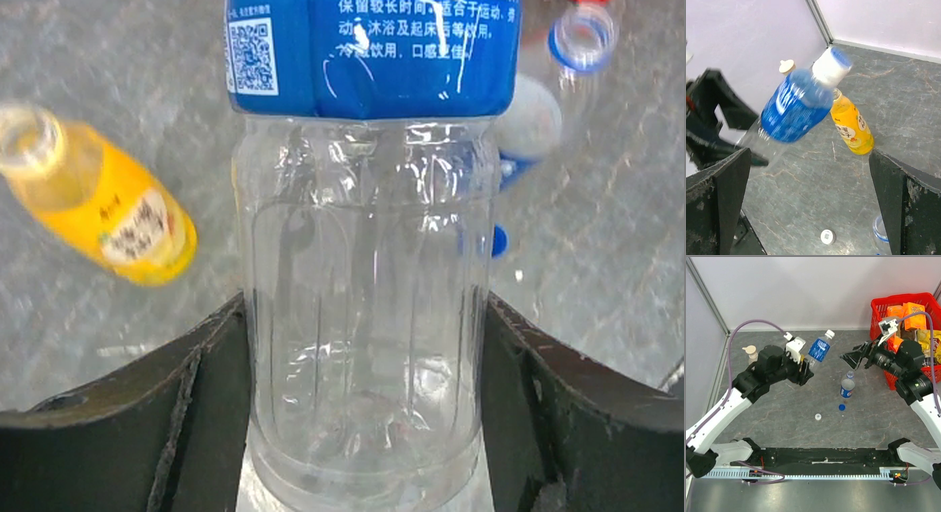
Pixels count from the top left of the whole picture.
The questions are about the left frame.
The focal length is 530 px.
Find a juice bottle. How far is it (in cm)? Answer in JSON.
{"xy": [96, 199], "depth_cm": 26.2}
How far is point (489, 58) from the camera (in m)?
0.10
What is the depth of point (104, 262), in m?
0.32
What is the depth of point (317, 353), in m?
0.11
